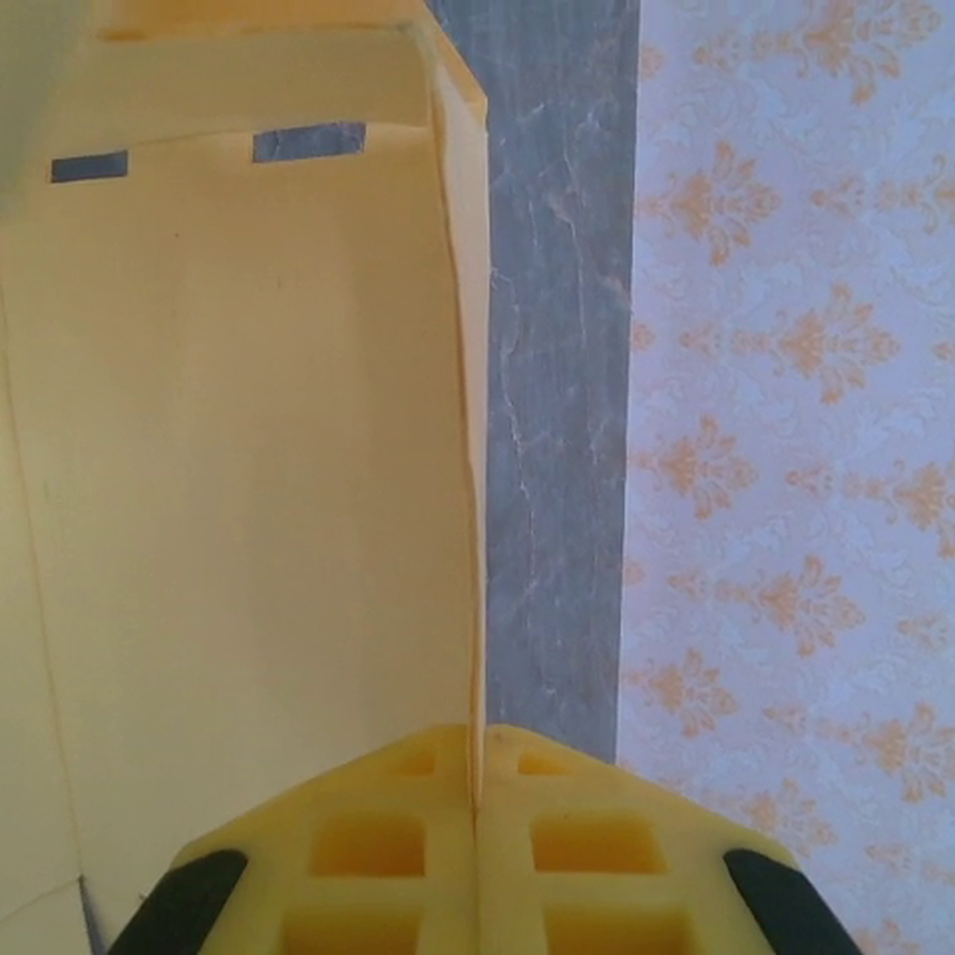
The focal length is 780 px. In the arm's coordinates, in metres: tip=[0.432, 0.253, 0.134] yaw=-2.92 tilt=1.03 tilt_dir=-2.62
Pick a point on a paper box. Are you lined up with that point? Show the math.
Paper box: pixel (235, 498)
Spot straight below the gripper: (7, 593)
Error right in the picture: about 0.033 m
Error up in the picture: about 0.016 m
Picture right, in the arm's axes = (cos(yaw), sin(yaw)) = (cos(-2.92), sin(-2.92)) = (-0.976, -0.220)
Picture up, in the arm's axes = (-sin(yaw), cos(yaw)) = (0.220, -0.976)
Move = error right * picture right + error up * picture up = 0.033 * (-0.976, -0.220) + 0.016 * (0.220, -0.976) = (-0.029, -0.023) m
Target = tip + move = (0.432, 0.253) + (-0.029, -0.023) = (0.403, 0.230) m
Length of the move = sqrt((-0.029)^2 + (-0.023)^2) = 0.037 m
Lined up (within 0.02 m)? 0.037 >= 0.02, so no
